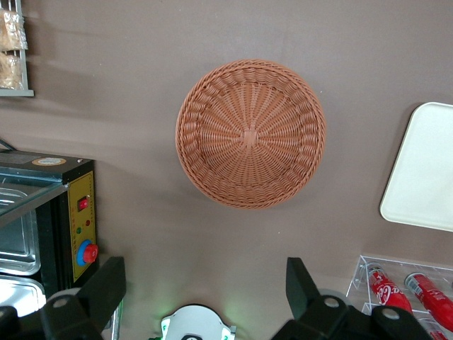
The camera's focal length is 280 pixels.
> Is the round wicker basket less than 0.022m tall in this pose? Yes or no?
no
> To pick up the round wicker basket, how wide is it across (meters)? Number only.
0.289
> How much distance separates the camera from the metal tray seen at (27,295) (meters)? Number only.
0.606
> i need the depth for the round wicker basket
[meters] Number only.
0.579
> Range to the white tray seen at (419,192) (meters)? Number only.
0.595
